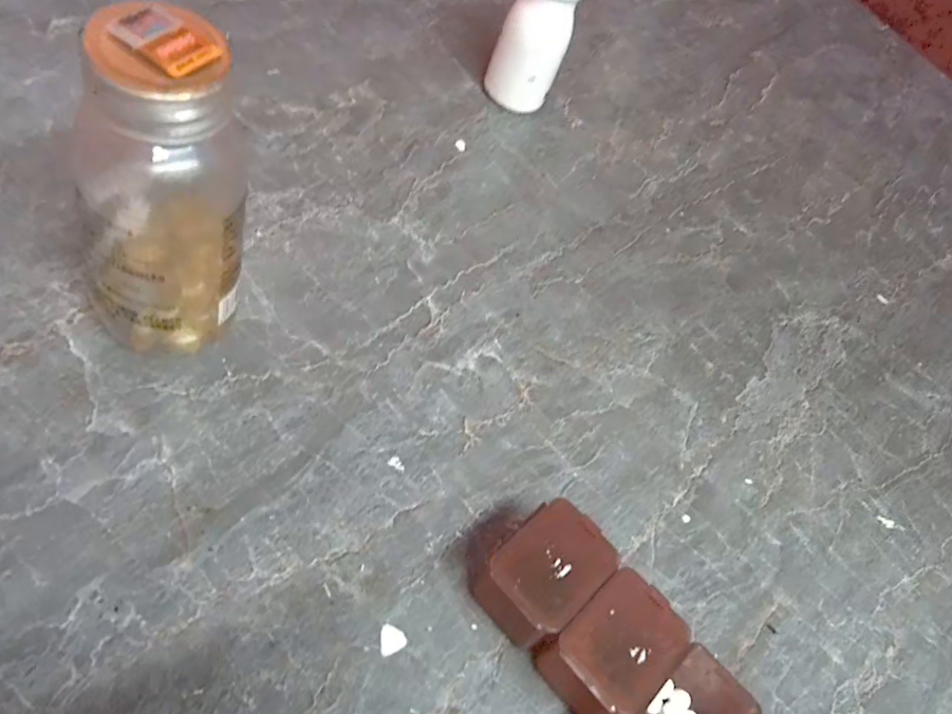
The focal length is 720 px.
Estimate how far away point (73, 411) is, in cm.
23.4
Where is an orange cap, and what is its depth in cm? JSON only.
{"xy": [159, 52], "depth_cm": 18.5}
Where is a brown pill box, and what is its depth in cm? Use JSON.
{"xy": [620, 645], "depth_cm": 21.1}
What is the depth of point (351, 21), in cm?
39.3
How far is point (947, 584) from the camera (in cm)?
28.4
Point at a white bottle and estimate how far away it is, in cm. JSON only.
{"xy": [536, 21], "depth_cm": 35.0}
